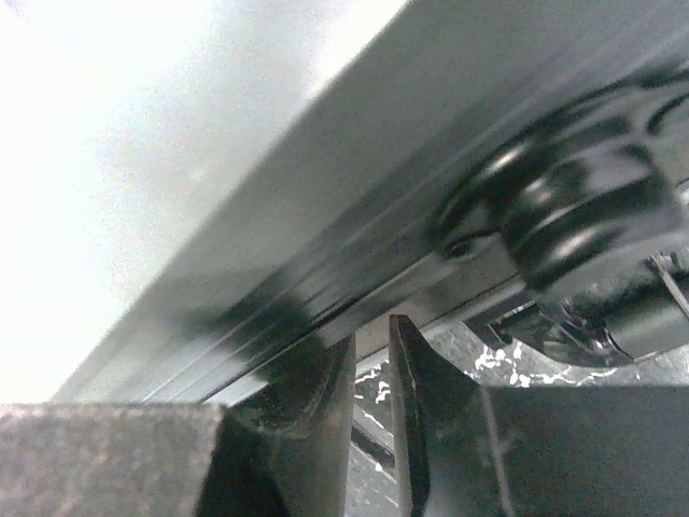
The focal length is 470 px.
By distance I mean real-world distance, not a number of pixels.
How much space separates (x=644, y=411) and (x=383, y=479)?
0.965 feet

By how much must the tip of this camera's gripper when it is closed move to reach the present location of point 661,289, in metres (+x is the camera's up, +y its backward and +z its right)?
(0.007, -0.020, 0.119)

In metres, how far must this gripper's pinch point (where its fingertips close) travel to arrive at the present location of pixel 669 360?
0.138

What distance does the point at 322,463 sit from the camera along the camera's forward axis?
6.7 centimetres

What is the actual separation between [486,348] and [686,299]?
0.307ft

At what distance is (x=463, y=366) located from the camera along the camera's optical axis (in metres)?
0.238

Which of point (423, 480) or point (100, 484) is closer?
point (100, 484)

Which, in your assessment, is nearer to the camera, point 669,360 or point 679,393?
point 679,393

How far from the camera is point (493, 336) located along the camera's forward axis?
17.2cm

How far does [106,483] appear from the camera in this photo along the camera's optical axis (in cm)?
3.2

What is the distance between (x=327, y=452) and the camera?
0.239 feet

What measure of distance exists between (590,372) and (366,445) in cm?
15.0

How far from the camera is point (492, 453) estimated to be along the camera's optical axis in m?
0.034

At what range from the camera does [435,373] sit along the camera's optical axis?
92mm

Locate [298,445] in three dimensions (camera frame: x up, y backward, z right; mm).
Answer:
(-20, -49, -5)

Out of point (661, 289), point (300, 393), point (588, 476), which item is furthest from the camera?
point (661, 289)

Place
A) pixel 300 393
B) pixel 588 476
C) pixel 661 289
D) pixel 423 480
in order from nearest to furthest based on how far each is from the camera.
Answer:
pixel 588 476, pixel 423 480, pixel 300 393, pixel 661 289

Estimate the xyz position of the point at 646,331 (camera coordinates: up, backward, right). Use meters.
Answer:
(-0.027, -0.164, 0.112)

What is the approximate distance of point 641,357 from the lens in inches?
6.82

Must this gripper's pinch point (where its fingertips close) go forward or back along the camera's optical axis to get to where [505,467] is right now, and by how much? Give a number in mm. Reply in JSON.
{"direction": "back", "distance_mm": 118}

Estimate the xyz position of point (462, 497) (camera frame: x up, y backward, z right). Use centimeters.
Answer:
(-2.4, -4.6, 1.2)

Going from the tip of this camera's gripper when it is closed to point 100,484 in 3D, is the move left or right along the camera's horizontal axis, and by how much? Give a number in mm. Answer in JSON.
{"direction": "left", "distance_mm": 19}

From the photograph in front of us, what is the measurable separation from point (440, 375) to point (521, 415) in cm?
6.0

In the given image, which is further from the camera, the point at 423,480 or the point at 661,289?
the point at 661,289

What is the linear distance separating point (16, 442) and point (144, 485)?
1.0cm

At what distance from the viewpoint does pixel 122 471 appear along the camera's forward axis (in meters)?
0.032
